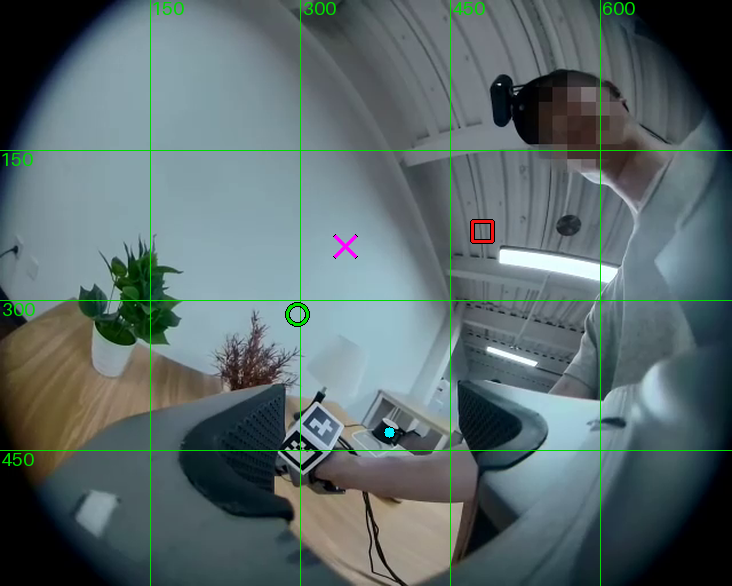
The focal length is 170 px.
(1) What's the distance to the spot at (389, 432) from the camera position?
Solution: approximately 0.54 m
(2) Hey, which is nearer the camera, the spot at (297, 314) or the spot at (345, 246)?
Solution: the spot at (297, 314)
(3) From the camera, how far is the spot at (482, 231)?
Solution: approximately 1.88 m
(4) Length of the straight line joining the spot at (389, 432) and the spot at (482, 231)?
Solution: approximately 2.30 m
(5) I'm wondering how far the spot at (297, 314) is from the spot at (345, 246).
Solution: approximately 0.62 m
